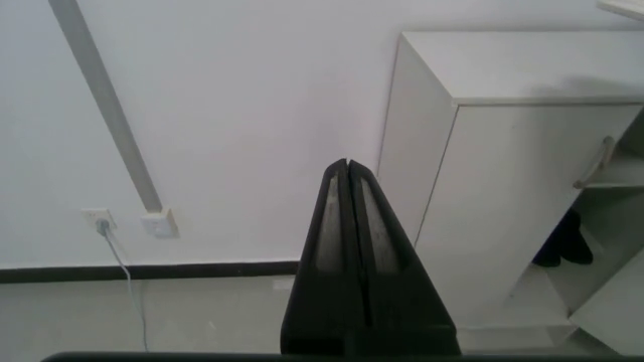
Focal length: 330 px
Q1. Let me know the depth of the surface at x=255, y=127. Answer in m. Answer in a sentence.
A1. That's 0.66 metres.

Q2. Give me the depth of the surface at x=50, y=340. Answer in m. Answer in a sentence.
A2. It's roughly 0.87 metres from the lens.

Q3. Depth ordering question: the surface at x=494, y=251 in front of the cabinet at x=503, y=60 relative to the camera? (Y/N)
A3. N.

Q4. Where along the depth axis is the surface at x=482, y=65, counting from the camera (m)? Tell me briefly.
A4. Around 0.44 metres.

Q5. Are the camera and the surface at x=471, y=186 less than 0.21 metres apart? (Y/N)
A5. N.

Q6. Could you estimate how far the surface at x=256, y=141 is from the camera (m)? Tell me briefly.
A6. Looks like 0.69 metres.

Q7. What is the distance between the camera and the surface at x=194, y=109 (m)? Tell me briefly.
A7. Roughly 0.63 metres from the viewpoint.

